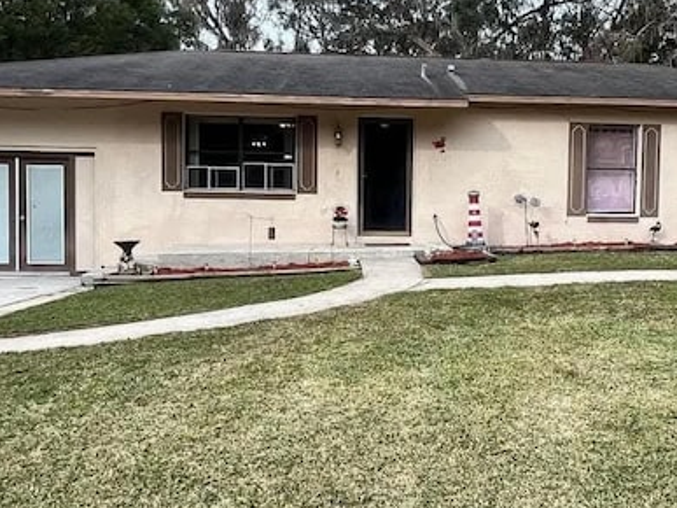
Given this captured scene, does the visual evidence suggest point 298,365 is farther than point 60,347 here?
No

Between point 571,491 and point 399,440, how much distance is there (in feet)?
3.01

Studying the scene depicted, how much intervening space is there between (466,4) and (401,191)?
20.3 m

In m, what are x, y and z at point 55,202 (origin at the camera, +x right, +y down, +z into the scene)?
(-4.12, -0.76, 11.84)

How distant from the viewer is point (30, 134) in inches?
461

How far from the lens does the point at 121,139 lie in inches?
460

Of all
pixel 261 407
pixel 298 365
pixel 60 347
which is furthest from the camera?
pixel 60 347

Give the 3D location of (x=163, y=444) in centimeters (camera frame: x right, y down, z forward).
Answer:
(-85, 93, 395)

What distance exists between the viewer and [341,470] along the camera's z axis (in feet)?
11.6

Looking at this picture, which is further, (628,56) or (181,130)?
(628,56)

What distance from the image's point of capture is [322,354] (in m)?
5.47

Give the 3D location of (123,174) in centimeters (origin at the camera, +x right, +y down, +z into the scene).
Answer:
(-312, -117, 1172)

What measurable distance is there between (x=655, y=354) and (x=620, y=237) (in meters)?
7.31

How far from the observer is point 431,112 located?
38.4 ft

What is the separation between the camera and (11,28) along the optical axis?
77.2ft

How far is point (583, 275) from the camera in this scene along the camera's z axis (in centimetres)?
843

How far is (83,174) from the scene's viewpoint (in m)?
11.8

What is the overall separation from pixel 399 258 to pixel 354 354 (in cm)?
553

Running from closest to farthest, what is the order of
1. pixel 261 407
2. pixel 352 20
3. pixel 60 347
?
pixel 261 407, pixel 60 347, pixel 352 20

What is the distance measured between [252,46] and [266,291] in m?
26.0

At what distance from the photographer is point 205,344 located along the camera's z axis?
6.00 m

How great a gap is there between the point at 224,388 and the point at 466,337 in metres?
1.94

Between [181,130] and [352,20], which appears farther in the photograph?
[352,20]
